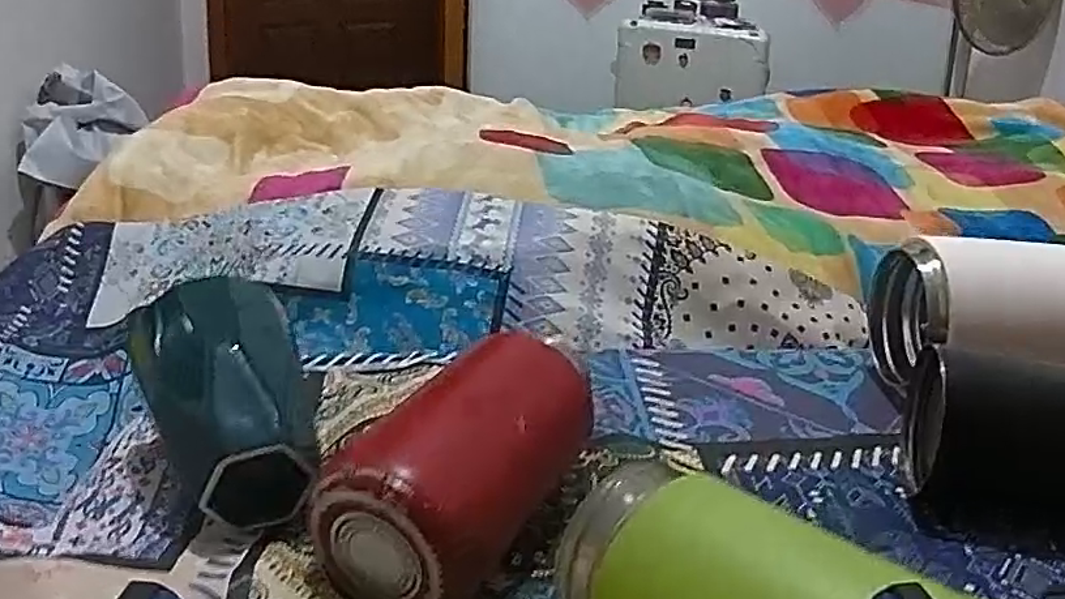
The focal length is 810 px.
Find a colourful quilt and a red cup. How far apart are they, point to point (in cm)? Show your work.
Colourful quilt: pixel (787, 174), depth ≈ 82.5 cm
Red cup: pixel (454, 480), depth ≈ 23.0 cm
Offset in the image plane ≈ 38.6 cm
Depth offset = 82.5 - 23.0 = 59.5 cm
Distance = √(offset in the image plane² + depth offset²) = √(38.6² + 59.5²) = 70.9 cm
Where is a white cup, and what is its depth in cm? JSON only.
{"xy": [1009, 298], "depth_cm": 33.2}
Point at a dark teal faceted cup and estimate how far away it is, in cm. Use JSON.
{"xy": [226, 409], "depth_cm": 26.9}
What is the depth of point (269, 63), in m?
2.62
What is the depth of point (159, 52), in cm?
235.0
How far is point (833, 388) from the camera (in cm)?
38.9
